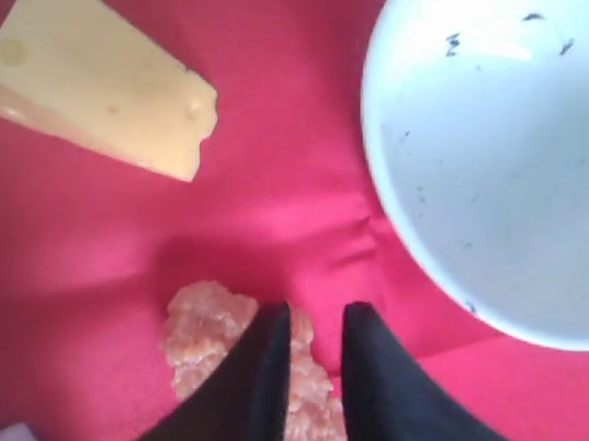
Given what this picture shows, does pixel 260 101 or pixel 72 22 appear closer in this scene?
pixel 72 22

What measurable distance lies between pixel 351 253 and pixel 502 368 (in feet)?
0.223

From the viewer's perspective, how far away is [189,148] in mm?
175

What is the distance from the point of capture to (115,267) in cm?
17.1

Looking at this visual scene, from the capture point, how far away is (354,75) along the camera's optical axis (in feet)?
0.635

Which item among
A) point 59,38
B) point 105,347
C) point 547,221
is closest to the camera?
point 59,38

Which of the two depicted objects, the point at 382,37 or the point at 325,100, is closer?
the point at 382,37

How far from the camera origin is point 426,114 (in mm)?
193

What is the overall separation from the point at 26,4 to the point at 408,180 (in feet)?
0.410

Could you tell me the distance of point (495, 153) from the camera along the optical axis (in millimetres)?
198

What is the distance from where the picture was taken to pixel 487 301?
0.159 meters

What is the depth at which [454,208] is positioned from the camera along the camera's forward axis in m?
0.192

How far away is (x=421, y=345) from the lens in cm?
18.8

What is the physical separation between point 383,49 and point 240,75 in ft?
0.196

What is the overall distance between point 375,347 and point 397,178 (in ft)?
0.332

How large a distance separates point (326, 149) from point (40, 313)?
0.103 metres

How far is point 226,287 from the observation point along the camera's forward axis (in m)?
0.175

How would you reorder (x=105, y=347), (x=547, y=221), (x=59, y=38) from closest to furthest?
(x=59, y=38)
(x=105, y=347)
(x=547, y=221)

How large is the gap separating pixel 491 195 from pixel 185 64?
0.118 metres

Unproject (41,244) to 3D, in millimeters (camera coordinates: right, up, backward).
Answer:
(-76, -7, -167)

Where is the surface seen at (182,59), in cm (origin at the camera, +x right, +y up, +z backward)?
(-3.8, 5.4, -18.1)

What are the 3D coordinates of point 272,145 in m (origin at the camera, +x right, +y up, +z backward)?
(-0.008, 0.026, -0.184)

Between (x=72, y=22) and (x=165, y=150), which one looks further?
(x=165, y=150)
